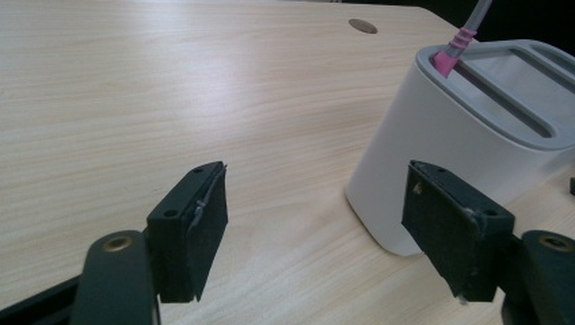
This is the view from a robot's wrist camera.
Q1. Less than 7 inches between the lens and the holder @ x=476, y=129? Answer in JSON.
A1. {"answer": true}

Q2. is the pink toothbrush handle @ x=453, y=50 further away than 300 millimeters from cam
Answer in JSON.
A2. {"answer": false}

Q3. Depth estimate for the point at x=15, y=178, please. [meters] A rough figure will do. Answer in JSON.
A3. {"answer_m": 0.17}

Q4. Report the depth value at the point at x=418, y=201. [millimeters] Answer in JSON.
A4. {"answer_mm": 90}

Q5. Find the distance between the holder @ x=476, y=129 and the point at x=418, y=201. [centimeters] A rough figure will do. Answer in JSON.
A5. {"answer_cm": 6}

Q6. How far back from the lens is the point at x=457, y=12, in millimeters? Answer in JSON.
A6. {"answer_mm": 753}

